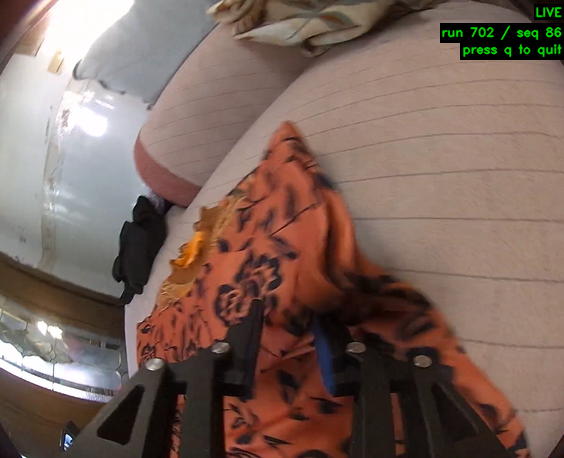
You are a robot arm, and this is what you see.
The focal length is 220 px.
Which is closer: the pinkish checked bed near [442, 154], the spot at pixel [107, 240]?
pinkish checked bed near [442, 154]
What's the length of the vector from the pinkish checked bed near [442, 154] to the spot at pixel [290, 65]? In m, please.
0.361
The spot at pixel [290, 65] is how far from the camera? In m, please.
0.338
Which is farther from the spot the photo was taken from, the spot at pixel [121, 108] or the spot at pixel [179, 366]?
spot at pixel [121, 108]
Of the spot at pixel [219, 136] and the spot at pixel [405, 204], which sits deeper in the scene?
spot at pixel [219, 136]
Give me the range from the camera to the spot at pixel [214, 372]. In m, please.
0.060
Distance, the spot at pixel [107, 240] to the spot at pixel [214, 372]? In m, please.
1.110
